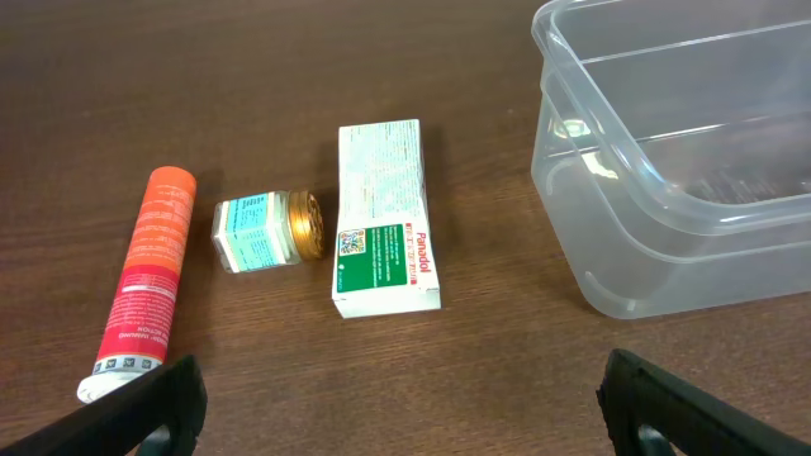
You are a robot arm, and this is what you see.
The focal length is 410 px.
- Tell me how wide the white-and-green carton at column 384, row 217 is.
- Maybe 4.8 centimetres.
- Report the depth value at the small gold-lidded jar at column 264, row 231.
- 21.2 centimetres from the camera.
- How far back from the lens is the orange tube at column 141, row 281?
- Roughly 21.0 centimetres.
